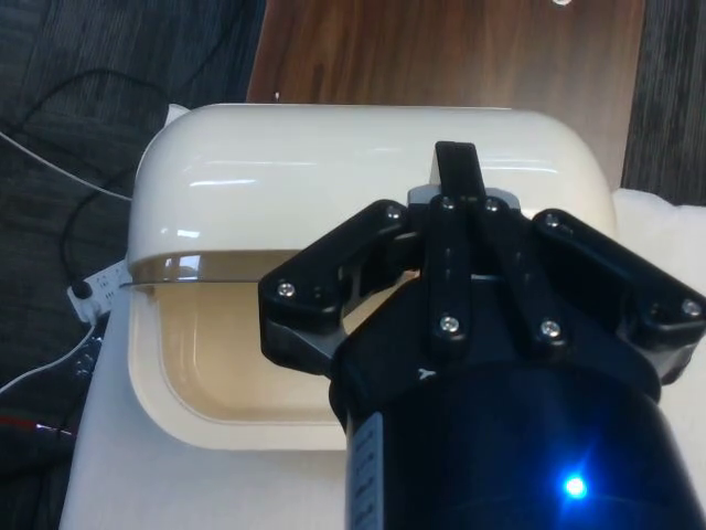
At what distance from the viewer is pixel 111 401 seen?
0.63m

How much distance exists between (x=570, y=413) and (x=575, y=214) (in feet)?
1.07

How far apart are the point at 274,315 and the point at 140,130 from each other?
148.2 cm

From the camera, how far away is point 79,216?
1509 mm

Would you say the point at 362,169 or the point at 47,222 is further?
the point at 47,222

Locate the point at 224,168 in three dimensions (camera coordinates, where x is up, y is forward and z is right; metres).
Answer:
(0.066, 0.413, -0.080)

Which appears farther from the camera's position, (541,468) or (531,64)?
(531,64)

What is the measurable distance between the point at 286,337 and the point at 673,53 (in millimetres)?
1610

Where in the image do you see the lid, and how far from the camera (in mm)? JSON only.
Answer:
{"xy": [332, 165], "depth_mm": 415}

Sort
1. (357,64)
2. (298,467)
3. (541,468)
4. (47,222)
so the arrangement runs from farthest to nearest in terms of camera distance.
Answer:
1. (47,222)
2. (357,64)
3. (298,467)
4. (541,468)

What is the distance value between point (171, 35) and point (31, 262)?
1.978ft

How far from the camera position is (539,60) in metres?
0.72

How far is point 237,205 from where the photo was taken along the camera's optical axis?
397 mm

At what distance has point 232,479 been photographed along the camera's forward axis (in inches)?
24.61

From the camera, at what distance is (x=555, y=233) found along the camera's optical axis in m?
0.18

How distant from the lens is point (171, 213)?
0.40 metres

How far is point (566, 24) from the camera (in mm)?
728

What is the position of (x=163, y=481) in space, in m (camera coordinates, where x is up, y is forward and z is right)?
(-0.189, 0.622, -0.176)
